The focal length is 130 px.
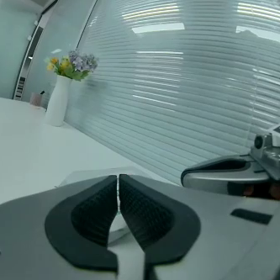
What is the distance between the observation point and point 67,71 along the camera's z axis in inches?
18.09

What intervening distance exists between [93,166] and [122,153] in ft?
0.675

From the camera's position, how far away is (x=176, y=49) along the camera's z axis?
0.407 m

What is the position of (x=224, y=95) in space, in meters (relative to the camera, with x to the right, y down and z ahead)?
(0.273, -0.129, 0.358)

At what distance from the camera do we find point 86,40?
2.014 feet

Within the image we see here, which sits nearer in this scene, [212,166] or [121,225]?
[121,225]

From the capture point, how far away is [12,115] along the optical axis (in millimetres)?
390

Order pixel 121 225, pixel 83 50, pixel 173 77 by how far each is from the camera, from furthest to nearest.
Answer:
pixel 83 50 > pixel 173 77 > pixel 121 225

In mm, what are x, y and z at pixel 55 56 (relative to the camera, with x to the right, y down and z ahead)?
(-724, -710, 792)

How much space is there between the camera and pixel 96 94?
0.586 m

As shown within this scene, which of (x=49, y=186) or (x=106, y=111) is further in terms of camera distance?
(x=106, y=111)

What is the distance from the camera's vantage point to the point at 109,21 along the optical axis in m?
0.533

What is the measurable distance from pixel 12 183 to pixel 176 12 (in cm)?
76.7

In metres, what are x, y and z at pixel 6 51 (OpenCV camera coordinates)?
(-2.409, -1.538, 1.167)

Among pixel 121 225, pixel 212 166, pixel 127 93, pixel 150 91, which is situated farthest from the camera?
pixel 127 93

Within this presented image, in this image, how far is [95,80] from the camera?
0.587 m

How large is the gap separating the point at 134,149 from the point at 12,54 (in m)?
2.927

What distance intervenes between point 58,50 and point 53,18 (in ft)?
2.767

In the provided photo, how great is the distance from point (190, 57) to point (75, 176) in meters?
0.497

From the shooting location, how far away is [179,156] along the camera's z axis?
0.431 m

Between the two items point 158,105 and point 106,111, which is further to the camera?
point 106,111

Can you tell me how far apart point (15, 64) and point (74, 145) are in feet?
8.986

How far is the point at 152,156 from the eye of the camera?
471mm
